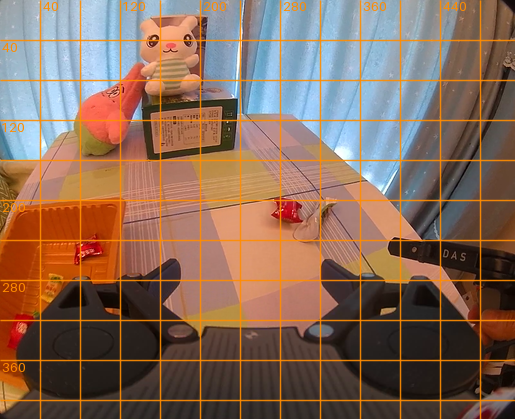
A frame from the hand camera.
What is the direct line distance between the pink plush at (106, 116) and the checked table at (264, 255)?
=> ~44.5 cm
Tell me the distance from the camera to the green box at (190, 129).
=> ~48.5 cm
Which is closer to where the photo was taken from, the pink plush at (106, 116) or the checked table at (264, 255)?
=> the checked table
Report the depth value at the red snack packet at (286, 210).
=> ~38.8 cm
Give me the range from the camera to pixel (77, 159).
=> ~47.0 cm
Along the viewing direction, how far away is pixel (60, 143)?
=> ~51.8 cm
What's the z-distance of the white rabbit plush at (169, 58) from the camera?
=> ~39.9 cm
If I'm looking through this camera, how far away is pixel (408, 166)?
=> ~106.4 cm
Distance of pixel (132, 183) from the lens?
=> ~42.9 cm
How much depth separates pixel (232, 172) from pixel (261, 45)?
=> ~18.8 cm
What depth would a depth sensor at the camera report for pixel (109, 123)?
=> ~43.7 cm
